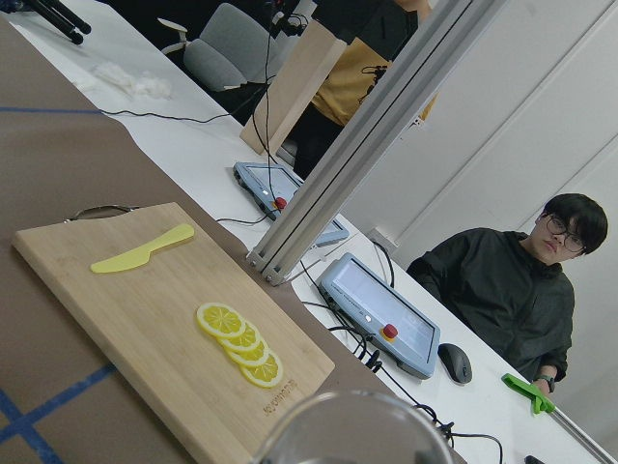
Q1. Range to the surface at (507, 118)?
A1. About 2.222 m.

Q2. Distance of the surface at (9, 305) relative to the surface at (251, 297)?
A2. About 0.273 m.

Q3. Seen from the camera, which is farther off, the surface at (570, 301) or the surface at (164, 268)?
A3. The surface at (570, 301).

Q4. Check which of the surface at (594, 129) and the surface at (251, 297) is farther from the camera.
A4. The surface at (594, 129).

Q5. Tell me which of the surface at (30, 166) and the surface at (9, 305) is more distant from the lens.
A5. The surface at (30, 166).

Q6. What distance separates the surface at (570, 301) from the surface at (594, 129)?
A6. About 1.012 m.

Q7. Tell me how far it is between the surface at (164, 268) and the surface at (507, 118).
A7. About 2.131 m.

